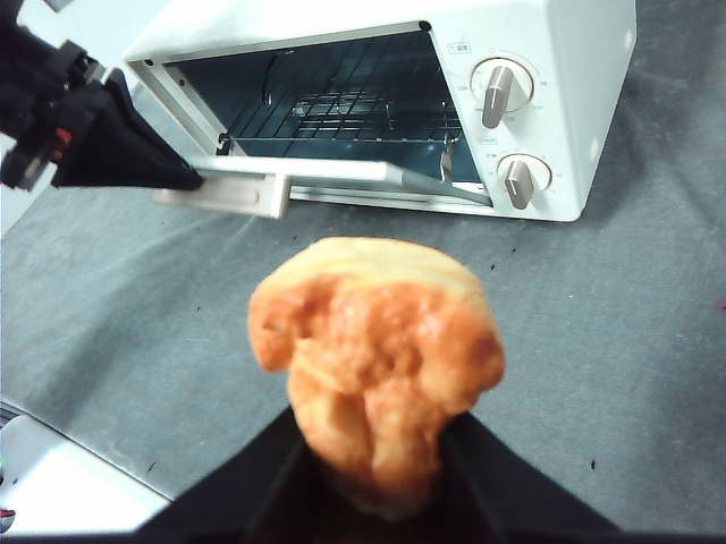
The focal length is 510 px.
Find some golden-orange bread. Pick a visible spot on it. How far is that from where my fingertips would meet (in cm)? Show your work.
Where the fingertips would meet: pixel (376, 393), depth ≈ 12.3 cm
Golden-orange bread: pixel (374, 341), depth ≈ 8.3 cm
Forward = object depth - fingertip depth = 8.3 - 12.3 = -4.0 cm
Right of the fingertips ≈ -0.1 cm
Down from the fingertips ≈ -1.8 cm
Straight-line distance = sqrt(forward^2 + right^2 + down^2) = sqrt((-4.0)^2 + (-0.1)^2 + (-1.8)^2) = 4.4 cm
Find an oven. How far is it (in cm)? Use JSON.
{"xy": [567, 68], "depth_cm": 28.2}
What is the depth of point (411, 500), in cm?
8.8
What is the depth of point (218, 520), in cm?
6.8
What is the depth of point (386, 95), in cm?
55.2
